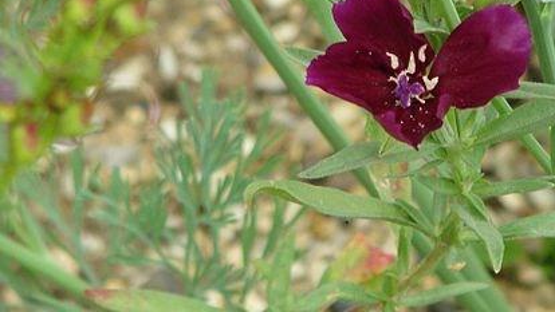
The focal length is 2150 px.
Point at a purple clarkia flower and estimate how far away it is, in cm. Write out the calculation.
Pixel: (413, 60)
Edge pixels: (311, 63), (526, 63)
Apparent size = 526 - 311 = 215 px
Actual size ≈ 3.3 cm
Depth = focal length · actual size / apparent size = 2150 · 3.3 / 215 = 33.0 cm
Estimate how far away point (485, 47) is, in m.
0.325
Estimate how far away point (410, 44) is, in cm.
33.5
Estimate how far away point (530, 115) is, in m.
0.343
